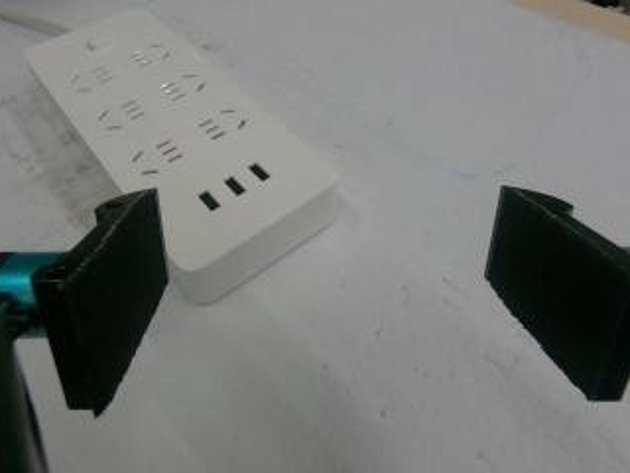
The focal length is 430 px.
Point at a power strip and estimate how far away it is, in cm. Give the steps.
Location: (178, 133)
Edges: (114, 180), (243, 92)
Size in pixels = √((243 - 114)² + (180 - 92)²) = 156 px
True size ≈ 8.5 cm
Distance = focal length × true size / size in pixels = 430 × 8.5 / 156 = 23.4 cm
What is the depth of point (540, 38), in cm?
31.8
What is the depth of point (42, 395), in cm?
17.4
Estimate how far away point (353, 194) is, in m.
0.23
